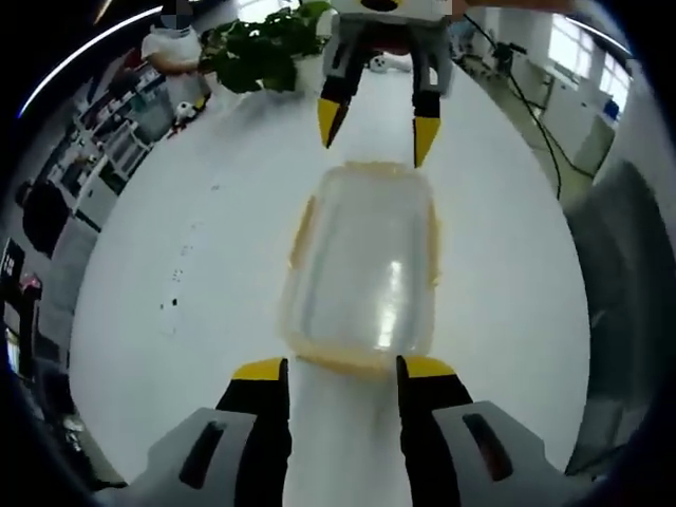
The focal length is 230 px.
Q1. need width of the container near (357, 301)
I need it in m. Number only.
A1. 0.167

